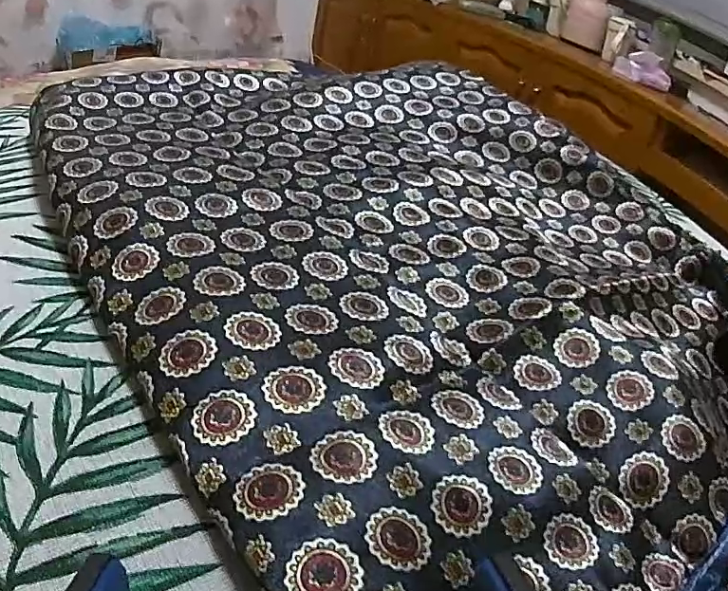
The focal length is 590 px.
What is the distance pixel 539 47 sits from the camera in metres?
1.512

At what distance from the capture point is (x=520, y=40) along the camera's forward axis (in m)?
1.553

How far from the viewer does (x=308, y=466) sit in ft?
0.433

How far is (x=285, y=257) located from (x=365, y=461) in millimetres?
88

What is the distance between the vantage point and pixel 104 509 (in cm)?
12.7

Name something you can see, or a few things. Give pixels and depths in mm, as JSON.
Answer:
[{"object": "wooden cabinet", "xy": [580, 94], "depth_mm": 1445}, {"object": "dark blue garment", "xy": [371, 350], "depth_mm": 171}]

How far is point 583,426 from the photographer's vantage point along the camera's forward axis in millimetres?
165

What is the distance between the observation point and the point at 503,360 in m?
0.182

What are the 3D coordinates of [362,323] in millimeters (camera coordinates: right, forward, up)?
(-1, 181, -8)

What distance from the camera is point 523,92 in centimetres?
158.0

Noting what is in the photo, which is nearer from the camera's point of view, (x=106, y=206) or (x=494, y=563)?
(x=494, y=563)

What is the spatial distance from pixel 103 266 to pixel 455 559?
0.470 ft

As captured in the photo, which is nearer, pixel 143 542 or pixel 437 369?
pixel 143 542

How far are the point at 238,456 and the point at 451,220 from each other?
0.155 metres

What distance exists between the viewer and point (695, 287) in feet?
0.877

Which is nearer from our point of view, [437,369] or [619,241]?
[437,369]

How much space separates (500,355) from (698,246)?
0.182 m

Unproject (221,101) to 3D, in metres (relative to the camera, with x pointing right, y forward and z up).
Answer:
(-0.075, 0.309, 0.111)
